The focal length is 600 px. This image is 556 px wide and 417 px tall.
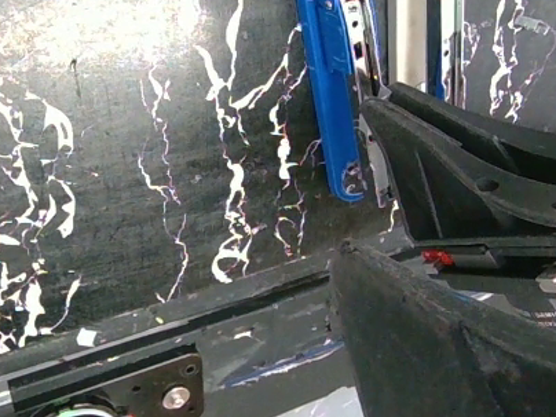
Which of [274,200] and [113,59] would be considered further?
[274,200]

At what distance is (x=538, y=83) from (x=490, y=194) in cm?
22.6

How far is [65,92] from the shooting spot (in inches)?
10.98

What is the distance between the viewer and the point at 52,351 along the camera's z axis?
0.358 meters

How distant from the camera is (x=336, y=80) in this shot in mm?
351

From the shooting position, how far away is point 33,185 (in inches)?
11.56

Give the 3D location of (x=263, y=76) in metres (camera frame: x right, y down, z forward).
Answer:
(-0.009, -0.074, 0.336)

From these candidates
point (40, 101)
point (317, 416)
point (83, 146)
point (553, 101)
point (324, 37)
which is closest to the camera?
point (40, 101)

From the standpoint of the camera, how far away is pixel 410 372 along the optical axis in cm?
11.2

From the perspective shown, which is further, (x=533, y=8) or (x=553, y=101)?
(x=553, y=101)

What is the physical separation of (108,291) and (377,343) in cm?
25.9

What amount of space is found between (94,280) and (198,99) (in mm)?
124

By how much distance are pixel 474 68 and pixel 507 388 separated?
37.1cm

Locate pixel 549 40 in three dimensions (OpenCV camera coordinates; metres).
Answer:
(0.184, -0.117, 0.447)

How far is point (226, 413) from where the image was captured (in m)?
0.471

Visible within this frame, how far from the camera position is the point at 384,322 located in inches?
4.84

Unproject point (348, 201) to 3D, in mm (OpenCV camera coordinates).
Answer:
(46, -5, 425)

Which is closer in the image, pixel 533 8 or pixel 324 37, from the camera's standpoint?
pixel 324 37

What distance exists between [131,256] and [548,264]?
21.2 centimetres

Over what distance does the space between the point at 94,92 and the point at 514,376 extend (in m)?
0.251

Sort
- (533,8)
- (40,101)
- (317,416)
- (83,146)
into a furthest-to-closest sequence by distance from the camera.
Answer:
(317,416) > (533,8) > (83,146) > (40,101)

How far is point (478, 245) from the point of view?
292 mm

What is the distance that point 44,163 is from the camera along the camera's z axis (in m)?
0.291
